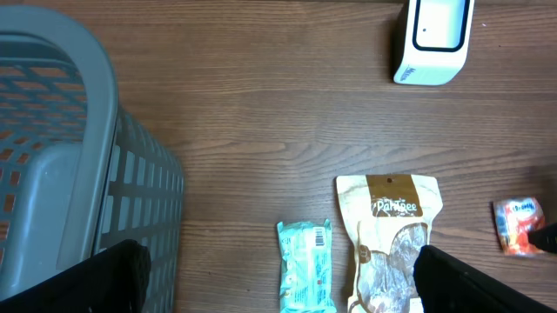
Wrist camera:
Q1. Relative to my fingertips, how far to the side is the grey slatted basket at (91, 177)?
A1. left 0.087 m

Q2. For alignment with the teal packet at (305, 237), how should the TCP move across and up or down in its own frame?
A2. right 0.035 m, then down 0.202 m

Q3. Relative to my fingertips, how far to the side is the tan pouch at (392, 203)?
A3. right 0.155 m

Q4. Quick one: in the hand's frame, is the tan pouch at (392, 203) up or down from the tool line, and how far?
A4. down 0.157 m

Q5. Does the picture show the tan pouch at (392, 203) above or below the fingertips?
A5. above

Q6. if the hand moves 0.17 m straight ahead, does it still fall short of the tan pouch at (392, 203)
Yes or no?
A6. yes

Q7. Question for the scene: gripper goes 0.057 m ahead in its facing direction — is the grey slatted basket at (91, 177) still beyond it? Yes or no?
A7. no

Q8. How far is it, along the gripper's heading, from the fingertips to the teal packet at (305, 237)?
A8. 0.235 m

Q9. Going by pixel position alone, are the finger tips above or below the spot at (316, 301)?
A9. above

